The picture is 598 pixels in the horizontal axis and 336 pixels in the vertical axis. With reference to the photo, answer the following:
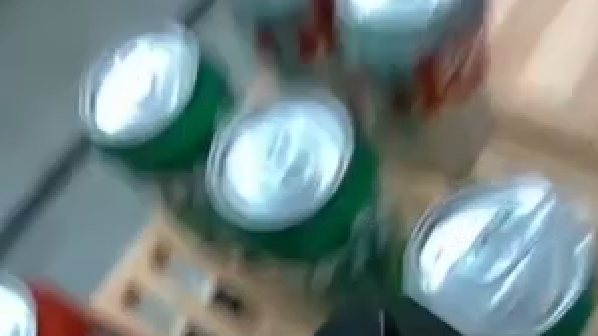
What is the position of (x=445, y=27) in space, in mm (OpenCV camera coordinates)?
(57, -54, 252)

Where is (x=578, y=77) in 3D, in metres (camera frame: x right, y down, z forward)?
(0.236, -0.076, 0.545)

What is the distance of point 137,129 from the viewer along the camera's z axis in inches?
10.26

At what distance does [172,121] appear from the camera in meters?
0.260

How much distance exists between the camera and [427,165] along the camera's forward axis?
1.072 ft

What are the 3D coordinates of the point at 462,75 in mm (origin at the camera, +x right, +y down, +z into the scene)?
(68, -38, 271)

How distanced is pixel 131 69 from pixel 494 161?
190 mm

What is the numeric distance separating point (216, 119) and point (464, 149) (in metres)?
0.127

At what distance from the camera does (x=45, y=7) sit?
211.5 centimetres

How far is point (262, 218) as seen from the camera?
224 mm

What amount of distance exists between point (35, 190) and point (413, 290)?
1734 millimetres

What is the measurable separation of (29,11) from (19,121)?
1.416 ft

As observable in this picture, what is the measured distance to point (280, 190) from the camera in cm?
22.7

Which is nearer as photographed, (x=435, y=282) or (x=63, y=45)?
(x=435, y=282)

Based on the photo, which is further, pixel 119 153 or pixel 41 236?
pixel 41 236

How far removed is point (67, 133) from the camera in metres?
1.834

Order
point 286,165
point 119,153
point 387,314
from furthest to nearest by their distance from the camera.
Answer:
1. point 119,153
2. point 286,165
3. point 387,314

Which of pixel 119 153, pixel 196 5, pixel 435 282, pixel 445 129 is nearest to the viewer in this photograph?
pixel 435 282

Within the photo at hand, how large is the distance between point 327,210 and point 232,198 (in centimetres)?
3.4

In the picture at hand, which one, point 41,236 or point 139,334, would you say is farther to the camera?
point 41,236

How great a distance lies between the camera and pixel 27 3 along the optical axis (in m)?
2.150

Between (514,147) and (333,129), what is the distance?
152 millimetres

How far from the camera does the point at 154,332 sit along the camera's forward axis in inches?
13.88
